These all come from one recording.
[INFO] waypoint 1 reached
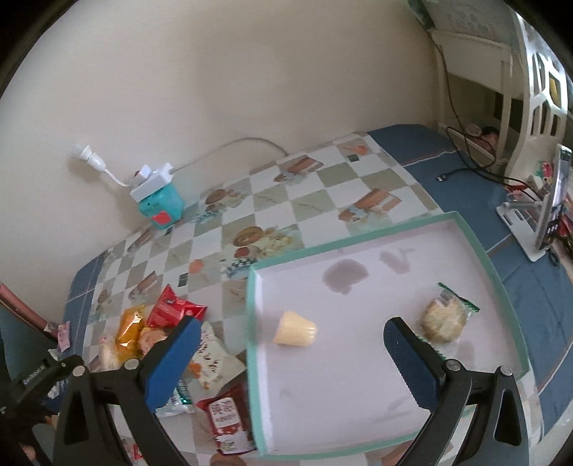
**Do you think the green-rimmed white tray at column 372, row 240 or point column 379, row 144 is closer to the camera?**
the green-rimmed white tray at column 372, row 240

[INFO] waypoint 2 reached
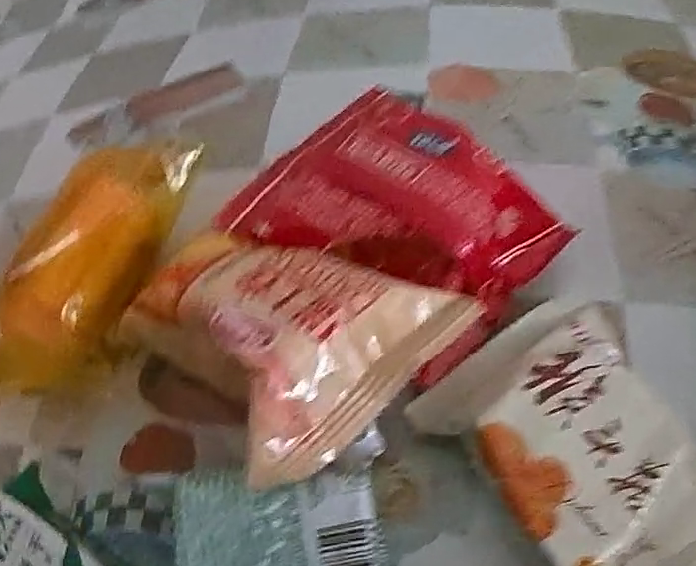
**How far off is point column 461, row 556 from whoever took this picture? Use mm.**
around 147 millimetres

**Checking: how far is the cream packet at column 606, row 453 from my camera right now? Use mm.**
around 137 millimetres

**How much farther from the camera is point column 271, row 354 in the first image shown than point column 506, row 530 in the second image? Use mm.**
81 millimetres

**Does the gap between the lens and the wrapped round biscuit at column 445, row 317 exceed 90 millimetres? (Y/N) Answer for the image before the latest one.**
Y

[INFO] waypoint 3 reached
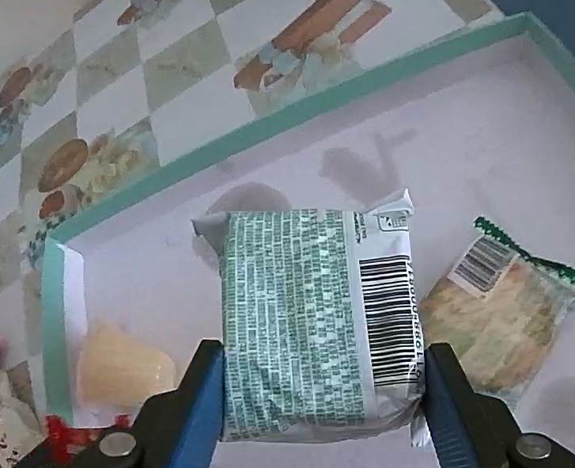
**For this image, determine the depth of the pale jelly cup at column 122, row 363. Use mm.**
around 205 millimetres

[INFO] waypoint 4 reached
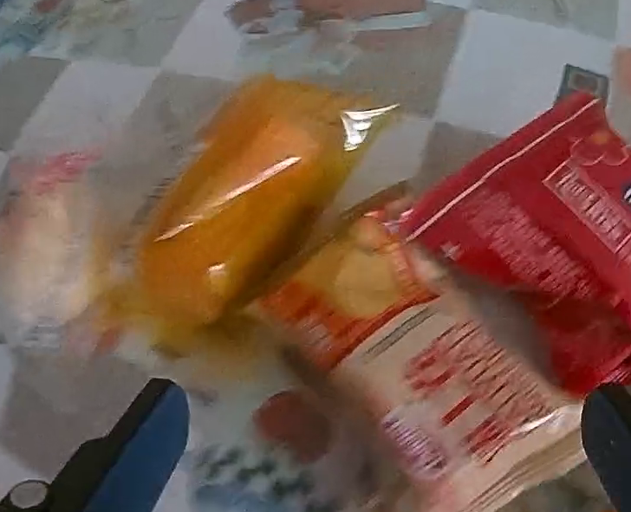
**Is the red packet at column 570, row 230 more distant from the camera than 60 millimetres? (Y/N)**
Y

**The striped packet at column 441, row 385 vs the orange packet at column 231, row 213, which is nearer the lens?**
the striped packet

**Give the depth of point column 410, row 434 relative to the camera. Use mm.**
around 120 millimetres

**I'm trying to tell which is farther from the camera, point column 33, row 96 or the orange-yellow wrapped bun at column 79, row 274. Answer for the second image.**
point column 33, row 96

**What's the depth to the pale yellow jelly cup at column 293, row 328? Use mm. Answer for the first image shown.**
around 209 millimetres

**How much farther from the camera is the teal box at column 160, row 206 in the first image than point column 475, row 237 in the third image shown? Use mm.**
210 millimetres

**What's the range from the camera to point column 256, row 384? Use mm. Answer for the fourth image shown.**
around 173 millimetres

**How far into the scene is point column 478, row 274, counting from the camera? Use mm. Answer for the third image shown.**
around 169 millimetres

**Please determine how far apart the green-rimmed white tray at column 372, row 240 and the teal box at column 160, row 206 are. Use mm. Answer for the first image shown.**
around 415 millimetres

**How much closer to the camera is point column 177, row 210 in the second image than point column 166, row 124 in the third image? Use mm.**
92 millimetres

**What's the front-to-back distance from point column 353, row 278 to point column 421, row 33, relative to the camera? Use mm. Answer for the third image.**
around 134 millimetres

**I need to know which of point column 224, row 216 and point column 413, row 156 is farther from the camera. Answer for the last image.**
point column 413, row 156

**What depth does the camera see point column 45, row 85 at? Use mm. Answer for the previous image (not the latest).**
around 395 millimetres

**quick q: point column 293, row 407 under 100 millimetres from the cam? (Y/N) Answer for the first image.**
N

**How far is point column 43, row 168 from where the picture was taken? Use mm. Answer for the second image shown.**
around 276 millimetres

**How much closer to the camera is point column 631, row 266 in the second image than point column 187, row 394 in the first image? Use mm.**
29 millimetres

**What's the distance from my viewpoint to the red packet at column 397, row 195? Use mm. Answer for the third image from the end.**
around 170 millimetres

